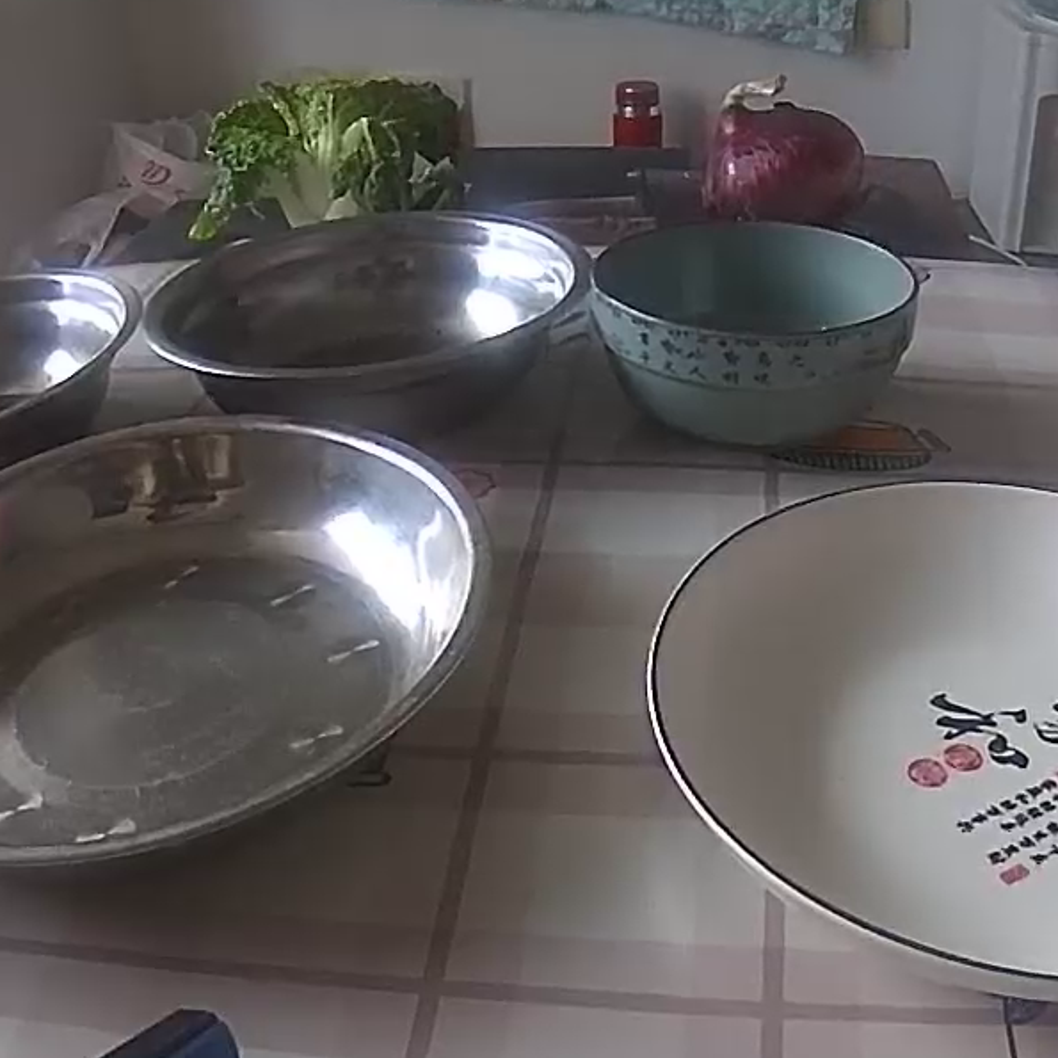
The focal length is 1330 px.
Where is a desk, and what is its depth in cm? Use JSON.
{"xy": [603, 1035], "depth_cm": 26.8}
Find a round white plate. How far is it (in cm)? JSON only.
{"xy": [1021, 735], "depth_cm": 32.7}
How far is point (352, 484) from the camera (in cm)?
39.5
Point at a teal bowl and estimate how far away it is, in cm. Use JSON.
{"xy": [754, 351], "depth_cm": 40.4}
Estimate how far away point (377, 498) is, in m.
0.391
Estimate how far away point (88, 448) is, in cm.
38.9
